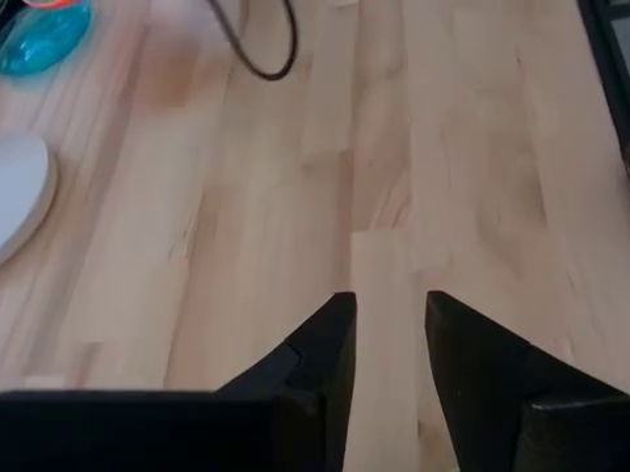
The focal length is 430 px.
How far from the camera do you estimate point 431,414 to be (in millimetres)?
258

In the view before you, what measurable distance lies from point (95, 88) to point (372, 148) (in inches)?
14.52

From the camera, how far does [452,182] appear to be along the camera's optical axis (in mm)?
320

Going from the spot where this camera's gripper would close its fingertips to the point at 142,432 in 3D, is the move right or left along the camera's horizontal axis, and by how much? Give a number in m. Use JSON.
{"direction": "left", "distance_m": 0.035}

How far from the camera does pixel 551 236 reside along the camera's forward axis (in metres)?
0.277

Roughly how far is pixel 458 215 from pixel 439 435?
0.498 ft

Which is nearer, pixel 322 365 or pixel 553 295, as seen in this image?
pixel 322 365

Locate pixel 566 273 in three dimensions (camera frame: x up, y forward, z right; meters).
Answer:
(-0.025, 0.264, 0.166)

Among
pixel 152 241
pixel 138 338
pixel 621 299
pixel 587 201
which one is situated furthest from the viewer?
pixel 152 241

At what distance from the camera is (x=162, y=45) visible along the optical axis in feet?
1.750

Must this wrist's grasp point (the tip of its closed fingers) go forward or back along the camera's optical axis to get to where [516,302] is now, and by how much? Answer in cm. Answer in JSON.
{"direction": "forward", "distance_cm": 16.0}

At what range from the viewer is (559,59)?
33.8cm

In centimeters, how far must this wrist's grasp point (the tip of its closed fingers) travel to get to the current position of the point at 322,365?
4.6

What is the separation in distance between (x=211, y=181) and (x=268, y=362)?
35.2 centimetres

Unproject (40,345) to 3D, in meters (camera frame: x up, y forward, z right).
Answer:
(-0.093, 0.382, -0.232)

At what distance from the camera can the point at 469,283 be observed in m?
0.283

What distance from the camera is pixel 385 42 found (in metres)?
0.413

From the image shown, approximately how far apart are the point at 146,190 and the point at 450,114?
29.1 centimetres

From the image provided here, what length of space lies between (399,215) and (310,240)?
0.073m

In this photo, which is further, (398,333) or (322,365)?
(398,333)

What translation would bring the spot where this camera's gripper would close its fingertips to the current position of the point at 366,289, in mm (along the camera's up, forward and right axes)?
(-18, 200, 17)

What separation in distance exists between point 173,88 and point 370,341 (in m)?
0.362

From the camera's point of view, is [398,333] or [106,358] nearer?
[398,333]

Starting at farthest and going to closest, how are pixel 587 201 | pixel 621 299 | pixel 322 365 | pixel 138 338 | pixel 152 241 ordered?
1. pixel 152 241
2. pixel 138 338
3. pixel 587 201
4. pixel 621 299
5. pixel 322 365

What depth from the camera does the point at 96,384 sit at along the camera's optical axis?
0.347 metres

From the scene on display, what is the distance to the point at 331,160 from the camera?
1.208 ft

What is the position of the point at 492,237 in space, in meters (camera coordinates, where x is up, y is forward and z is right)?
(-0.001, 0.291, 0.127)
